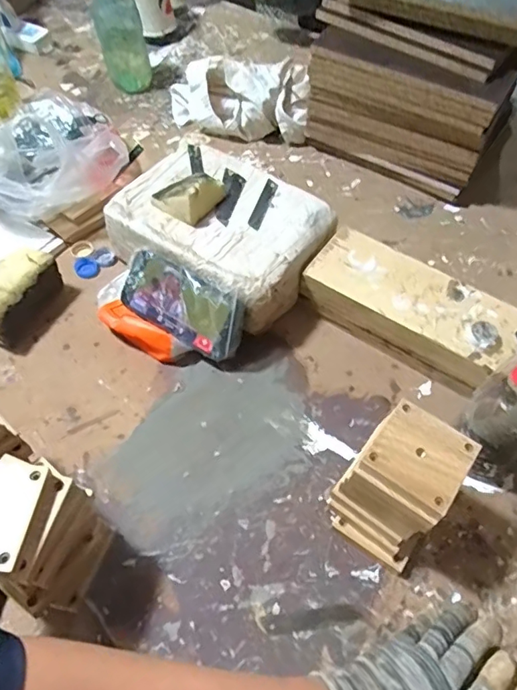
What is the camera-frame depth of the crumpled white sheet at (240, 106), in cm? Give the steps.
Edges: (169, 92), (308, 102)
Physical size parallel to the image plane ≈ 24.2 cm
Size in pixels = √((308 - 169)² + (102 - 92)²) = 139 px
Focal length ≈ 510 px
Distance = focal length · physical size / size in pixels = 510 · 24.2 / 139 = 88.8 cm
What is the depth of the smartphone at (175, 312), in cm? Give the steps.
Edges: (126, 276), (241, 340)
Physical size parallel to the image plane ≈ 16.7 cm
Size in pixels = √((241 - 126)² + (340 - 276)²) = 132 px
Distance = focal length · physical size / size in pixels = 510 · 16.7 / 132 = 64.5 cm
